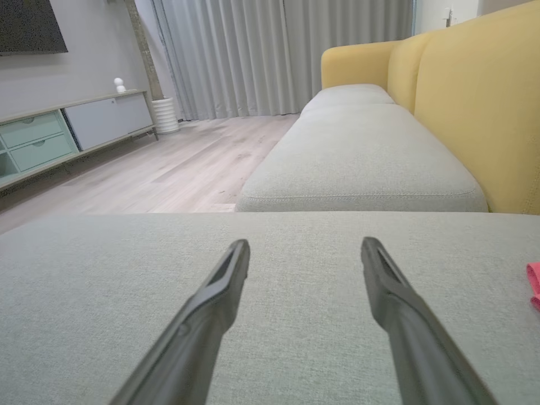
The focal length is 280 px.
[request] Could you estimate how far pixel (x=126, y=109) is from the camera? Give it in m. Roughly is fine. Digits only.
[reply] 2.7
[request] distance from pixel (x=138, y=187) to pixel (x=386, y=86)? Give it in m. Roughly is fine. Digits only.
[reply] 2.1
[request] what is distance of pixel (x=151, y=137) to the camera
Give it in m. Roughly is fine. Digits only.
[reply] 3.3
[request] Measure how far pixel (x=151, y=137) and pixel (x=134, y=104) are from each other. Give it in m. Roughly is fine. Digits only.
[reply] 0.6
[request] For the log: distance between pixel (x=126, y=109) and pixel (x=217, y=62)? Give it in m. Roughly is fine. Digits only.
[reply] 1.5
